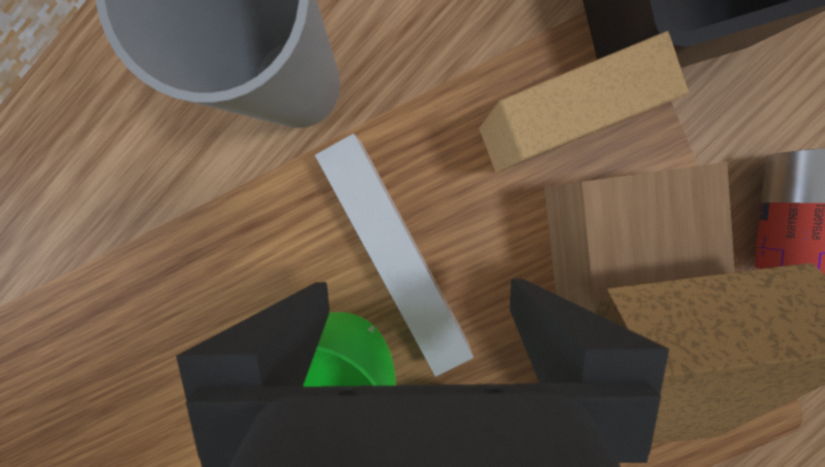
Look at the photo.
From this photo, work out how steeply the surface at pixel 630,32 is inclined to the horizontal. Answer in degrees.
90

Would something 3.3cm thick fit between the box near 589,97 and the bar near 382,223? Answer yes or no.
Yes.

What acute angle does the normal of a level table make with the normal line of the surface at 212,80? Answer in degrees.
83

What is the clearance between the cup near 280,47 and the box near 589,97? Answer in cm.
7.4

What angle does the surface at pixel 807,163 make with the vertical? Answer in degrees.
41

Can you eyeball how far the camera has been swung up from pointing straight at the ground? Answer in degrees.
5

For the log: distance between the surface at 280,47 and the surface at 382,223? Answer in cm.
11.5

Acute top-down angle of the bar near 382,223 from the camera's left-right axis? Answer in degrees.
62

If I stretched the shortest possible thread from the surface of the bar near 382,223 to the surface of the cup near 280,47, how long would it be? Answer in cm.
1.8

